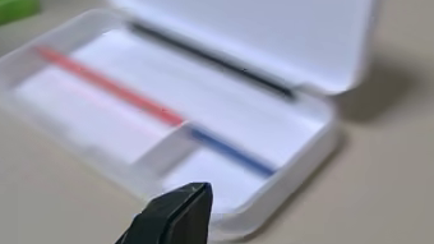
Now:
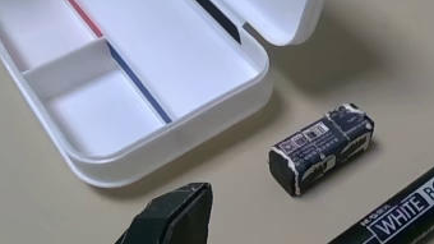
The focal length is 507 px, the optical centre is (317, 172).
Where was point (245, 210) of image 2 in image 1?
out of view
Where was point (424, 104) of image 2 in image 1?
[363, 236]
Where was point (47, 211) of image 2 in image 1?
out of view
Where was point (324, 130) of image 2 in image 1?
out of view
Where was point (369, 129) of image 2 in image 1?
out of view
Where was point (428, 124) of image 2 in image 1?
out of view
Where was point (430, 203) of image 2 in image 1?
out of view
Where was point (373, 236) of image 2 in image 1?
out of view
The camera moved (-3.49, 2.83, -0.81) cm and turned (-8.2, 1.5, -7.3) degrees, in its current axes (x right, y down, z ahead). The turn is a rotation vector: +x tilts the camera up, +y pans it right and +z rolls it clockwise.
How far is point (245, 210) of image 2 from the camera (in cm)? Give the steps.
Same point in image 1: out of view, so can't triangulate
Estimated depth ≈ 18.9 cm
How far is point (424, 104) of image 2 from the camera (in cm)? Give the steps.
Same point in image 1: (363, 236)
Lens distortion: small
Without the rotation = (363, 236) rotated by (8.2, -1.5, 7.3) degrees = (346, 168)
Parallax in x = 346 - 424 = -78 px
Pixels from centre = 346 - 317 = 29 px
Depth = (focal length · move right - pixels from centre · move ahead) / parallax = (507 · (-3.49) - 29 · (-0.81)) / (-78) = (-1769.43 - (-23.49)) / (-78) = -1745.94 / (-78) = 22.4 cm
